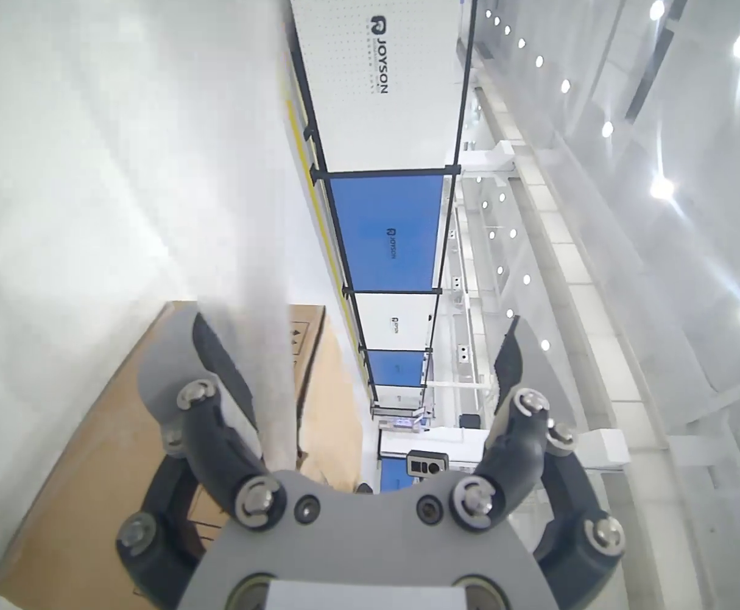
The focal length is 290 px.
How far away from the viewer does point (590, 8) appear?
3.99 metres

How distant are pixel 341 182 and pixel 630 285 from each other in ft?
15.50

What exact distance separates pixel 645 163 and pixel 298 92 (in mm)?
4769

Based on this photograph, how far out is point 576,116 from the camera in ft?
16.23

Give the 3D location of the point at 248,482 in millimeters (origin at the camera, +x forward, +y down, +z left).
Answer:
(60, 38, 26)

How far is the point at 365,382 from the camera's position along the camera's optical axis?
4404 mm

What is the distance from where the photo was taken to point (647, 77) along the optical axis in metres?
3.33

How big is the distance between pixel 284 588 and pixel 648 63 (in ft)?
18.83

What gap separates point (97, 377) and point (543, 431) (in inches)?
11.88

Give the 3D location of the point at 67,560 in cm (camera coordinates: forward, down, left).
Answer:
(14.5, 14.8, 17.5)

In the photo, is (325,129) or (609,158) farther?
(609,158)

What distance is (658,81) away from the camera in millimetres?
3247

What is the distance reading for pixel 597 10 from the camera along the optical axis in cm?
387.3

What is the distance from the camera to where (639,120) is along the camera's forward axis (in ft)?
12.19

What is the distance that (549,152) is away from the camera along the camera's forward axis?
5.66m

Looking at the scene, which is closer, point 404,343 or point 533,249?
point 404,343

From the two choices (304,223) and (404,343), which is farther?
(404,343)

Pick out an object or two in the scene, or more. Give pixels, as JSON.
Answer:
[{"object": "tape strip", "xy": [264, 287]}]
